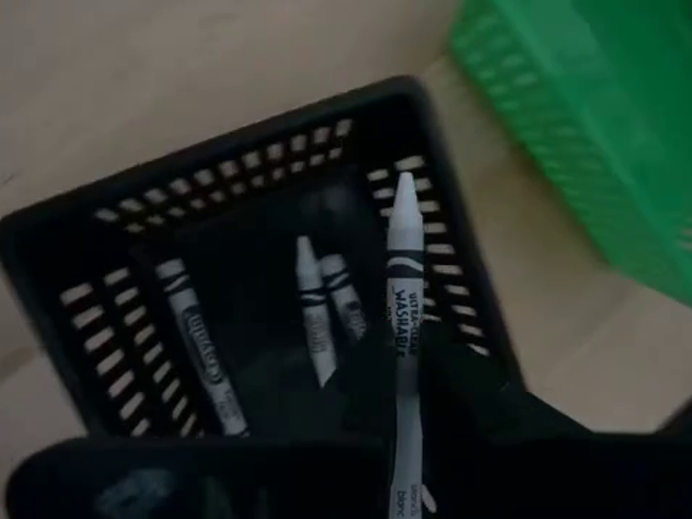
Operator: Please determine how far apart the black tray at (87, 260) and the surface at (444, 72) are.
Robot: 14.0 centimetres
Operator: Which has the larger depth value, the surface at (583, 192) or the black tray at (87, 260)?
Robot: the surface at (583, 192)
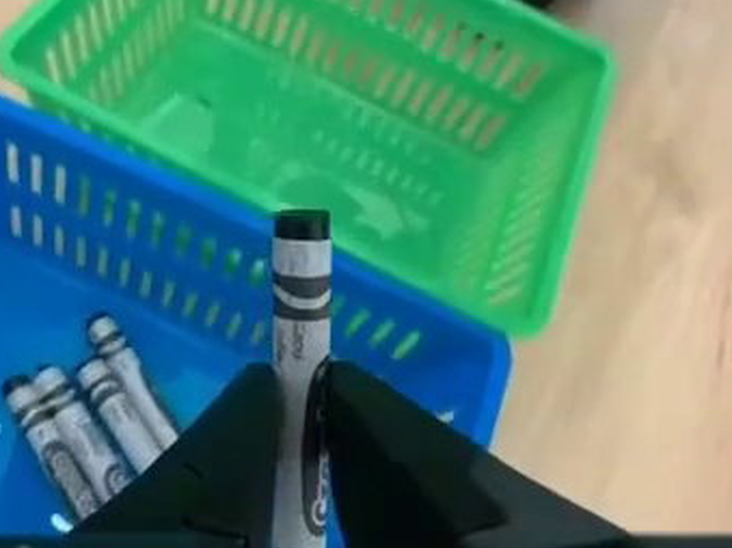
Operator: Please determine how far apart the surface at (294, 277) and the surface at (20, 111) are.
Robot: 10.1 centimetres
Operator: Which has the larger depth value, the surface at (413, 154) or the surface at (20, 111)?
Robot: the surface at (413, 154)
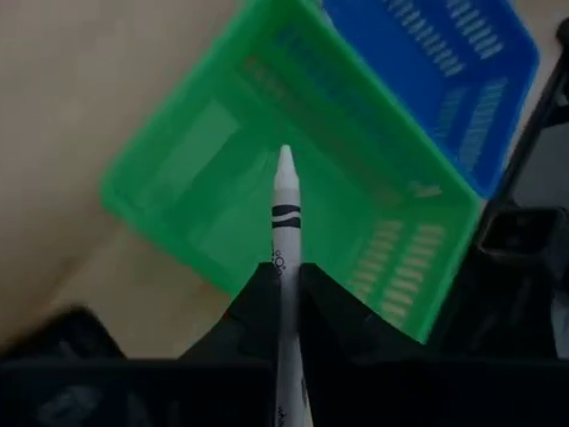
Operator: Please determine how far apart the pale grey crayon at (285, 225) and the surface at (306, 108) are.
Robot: 10.7 centimetres
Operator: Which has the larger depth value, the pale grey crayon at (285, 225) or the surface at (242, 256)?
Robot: the surface at (242, 256)
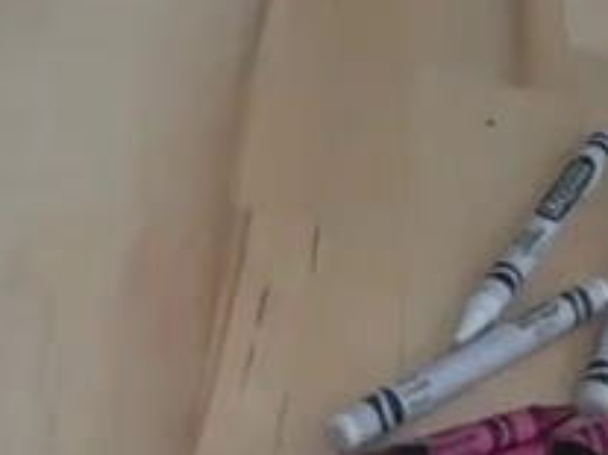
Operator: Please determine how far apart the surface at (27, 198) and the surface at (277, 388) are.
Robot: 7.0 centimetres
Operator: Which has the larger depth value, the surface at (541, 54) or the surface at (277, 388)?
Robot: the surface at (541, 54)
